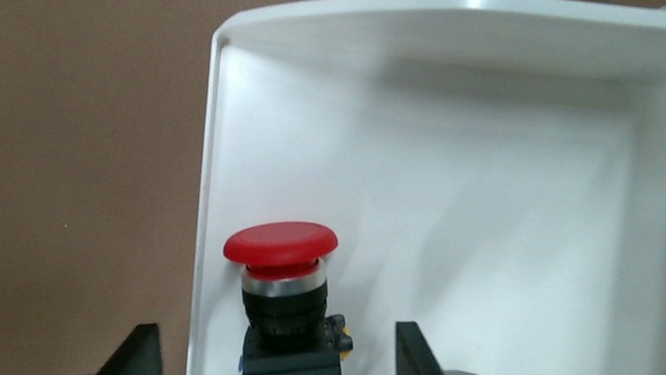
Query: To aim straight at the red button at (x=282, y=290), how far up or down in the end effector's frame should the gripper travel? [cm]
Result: 2.6 centimeters up
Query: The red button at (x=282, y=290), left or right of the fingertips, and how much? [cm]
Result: 0.3 centimeters to the right
